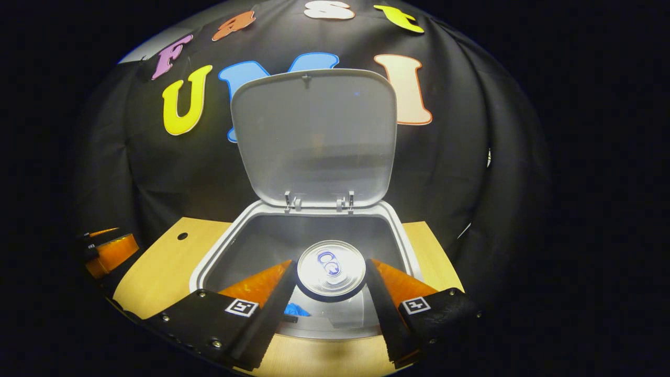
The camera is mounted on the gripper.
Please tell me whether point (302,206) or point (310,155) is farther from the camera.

point (302,206)

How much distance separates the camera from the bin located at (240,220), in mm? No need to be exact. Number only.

219

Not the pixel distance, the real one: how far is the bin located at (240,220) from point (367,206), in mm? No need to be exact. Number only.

191

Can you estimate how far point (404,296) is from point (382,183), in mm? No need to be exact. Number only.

171

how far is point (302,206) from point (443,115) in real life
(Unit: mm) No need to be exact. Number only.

559

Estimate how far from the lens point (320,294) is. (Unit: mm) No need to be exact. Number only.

112

